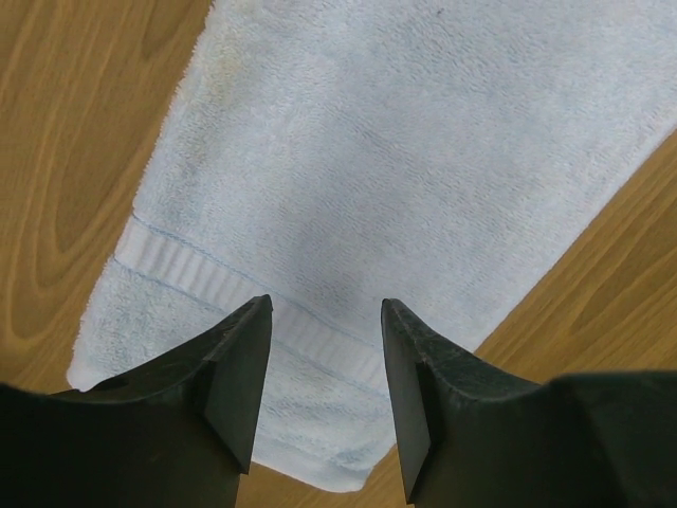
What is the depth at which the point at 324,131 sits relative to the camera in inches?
6.47

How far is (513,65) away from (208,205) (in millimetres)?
133

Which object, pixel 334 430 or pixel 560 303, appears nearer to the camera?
pixel 560 303

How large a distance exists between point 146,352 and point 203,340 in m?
0.12

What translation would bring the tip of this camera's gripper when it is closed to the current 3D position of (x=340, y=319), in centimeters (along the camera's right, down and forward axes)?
(0.5, 1.1, 4.2)

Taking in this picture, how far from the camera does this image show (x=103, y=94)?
0.538 feet

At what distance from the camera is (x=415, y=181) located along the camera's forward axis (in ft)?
0.56

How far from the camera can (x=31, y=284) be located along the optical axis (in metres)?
0.20

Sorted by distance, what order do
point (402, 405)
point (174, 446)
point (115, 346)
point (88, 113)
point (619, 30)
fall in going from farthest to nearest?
1. point (115, 346)
2. point (88, 113)
3. point (619, 30)
4. point (402, 405)
5. point (174, 446)

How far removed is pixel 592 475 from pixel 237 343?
85 millimetres

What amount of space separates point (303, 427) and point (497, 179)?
6.00 inches

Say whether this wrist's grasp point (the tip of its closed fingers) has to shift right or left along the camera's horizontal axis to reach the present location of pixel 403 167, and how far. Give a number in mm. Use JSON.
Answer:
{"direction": "right", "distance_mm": 31}

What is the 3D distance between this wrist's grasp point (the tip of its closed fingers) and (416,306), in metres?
0.06

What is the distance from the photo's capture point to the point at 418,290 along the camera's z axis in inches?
7.28

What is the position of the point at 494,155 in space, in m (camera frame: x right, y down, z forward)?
(0.061, -0.042, 0.163)

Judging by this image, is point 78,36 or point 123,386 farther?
point 78,36

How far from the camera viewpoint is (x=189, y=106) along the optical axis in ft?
0.54

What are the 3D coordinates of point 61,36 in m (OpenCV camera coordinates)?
(-0.108, -0.086, 0.158)

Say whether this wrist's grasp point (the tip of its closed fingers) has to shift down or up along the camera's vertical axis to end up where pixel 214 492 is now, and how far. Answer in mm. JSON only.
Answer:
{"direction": "down", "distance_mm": 33}

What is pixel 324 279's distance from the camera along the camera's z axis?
7.31 inches

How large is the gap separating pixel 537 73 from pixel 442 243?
0.241 ft

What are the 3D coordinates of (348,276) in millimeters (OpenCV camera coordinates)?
(3, 7, 185)

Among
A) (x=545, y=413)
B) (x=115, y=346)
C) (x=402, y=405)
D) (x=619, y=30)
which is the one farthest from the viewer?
(x=115, y=346)

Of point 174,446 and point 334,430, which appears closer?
point 174,446

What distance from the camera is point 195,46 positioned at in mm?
156

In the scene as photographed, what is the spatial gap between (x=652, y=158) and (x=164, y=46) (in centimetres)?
19.4

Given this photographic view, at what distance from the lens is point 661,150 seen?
160 millimetres
